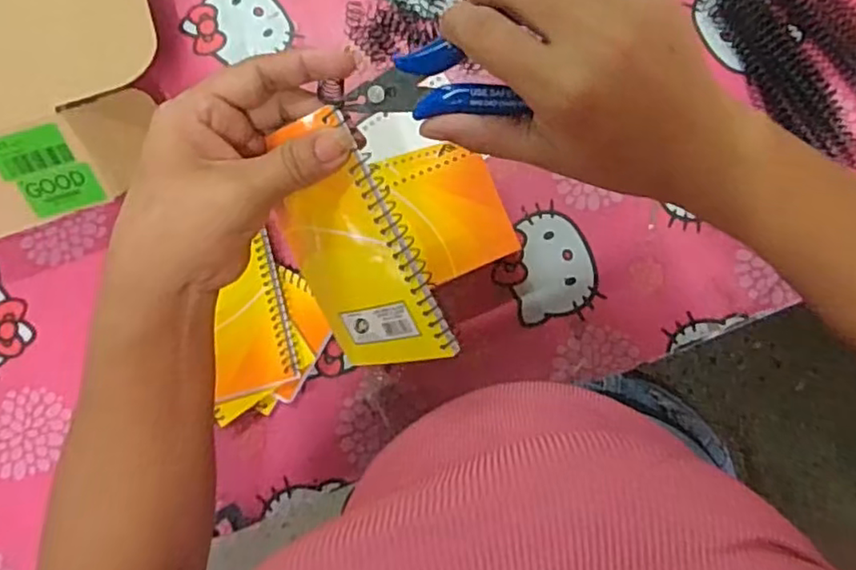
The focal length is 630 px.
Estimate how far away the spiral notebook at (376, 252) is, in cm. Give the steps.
Edge pixels: (293, 122), (407, 363)
True size ≈ 13.2 cm
Apparent size = √((407 − 293)² + (363 − 122)²) = 267 px
Distance = focal length × true size ÷ apparent size = 630 × 13.2 ÷ 267 = 31.1 cm
